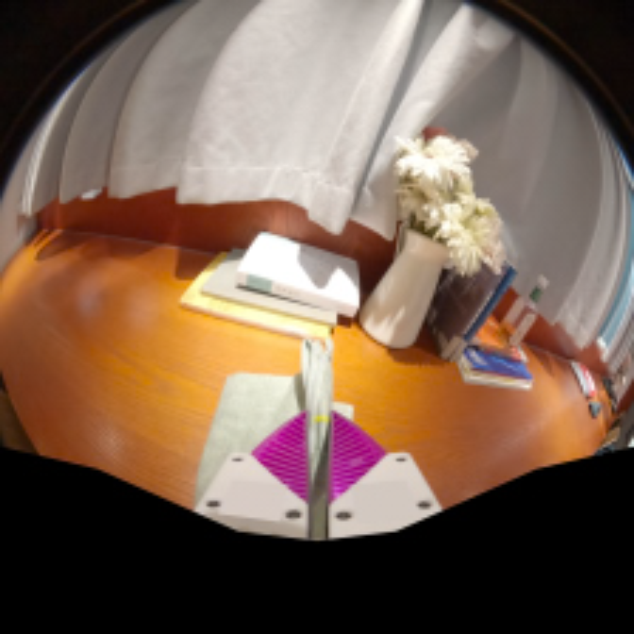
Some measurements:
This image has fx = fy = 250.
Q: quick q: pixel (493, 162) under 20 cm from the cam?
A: No.
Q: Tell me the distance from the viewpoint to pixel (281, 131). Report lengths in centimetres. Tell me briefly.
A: From where the picture was taken, pixel (281, 131) is about 34.6 cm away.
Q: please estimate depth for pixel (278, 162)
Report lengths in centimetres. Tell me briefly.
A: Pixel (278, 162) appears at a camera distance of 39.9 cm.
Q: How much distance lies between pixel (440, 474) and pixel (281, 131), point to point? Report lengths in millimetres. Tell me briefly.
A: The distance separating pixel (440, 474) and pixel (281, 131) is roughly 614 mm.
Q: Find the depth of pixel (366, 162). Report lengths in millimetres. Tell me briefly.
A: Pixel (366, 162) sits 290 mm from the camera.
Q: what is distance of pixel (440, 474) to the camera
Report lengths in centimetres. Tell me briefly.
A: The camera is separated from pixel (440, 474) by 27.2 cm.
